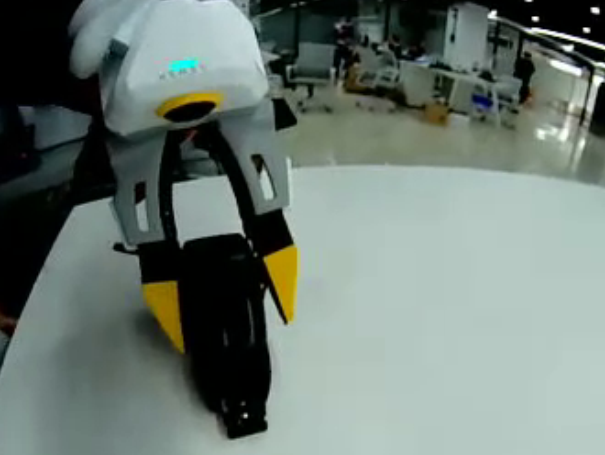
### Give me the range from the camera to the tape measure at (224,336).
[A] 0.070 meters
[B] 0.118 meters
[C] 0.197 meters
C

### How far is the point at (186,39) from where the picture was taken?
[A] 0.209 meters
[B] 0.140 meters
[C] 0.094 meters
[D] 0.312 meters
B

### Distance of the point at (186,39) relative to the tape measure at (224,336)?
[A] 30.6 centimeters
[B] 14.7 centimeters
B

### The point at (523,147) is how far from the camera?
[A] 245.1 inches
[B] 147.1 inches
B

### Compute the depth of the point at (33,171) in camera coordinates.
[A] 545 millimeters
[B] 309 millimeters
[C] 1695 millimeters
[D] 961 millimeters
D

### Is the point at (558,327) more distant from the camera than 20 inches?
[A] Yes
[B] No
B

